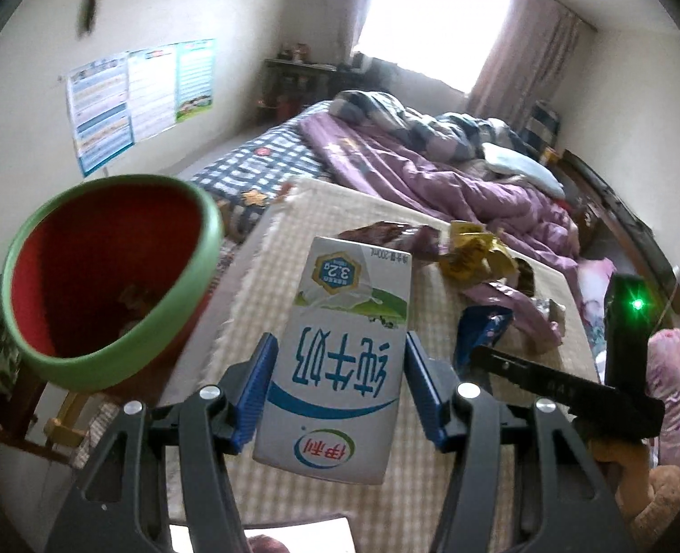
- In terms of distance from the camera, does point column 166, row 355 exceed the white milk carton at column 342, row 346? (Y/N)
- Y
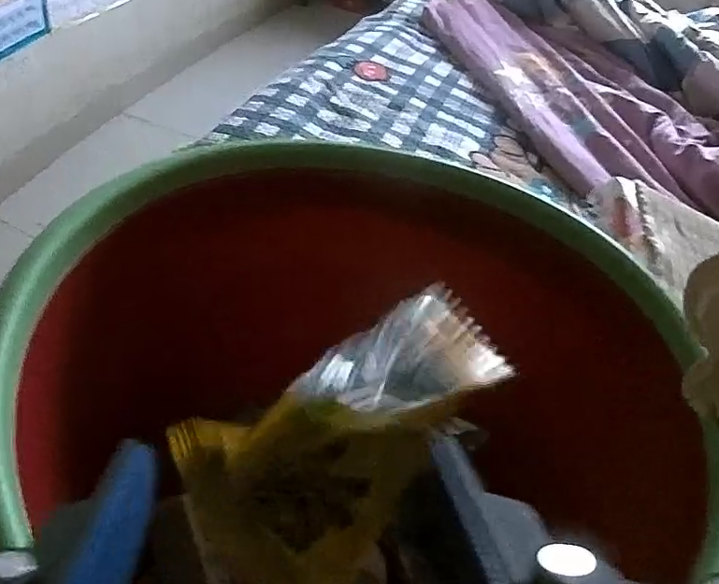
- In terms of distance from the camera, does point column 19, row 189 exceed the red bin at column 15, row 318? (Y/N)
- Y
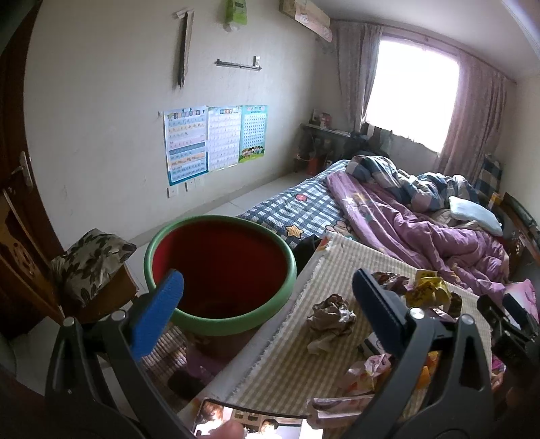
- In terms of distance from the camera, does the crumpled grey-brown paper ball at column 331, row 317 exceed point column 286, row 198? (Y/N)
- N
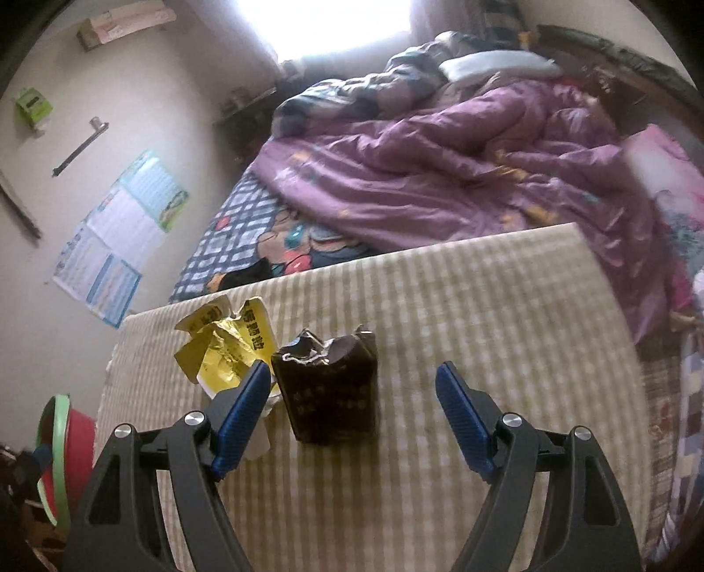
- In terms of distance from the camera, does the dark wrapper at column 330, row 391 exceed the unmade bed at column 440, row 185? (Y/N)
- N
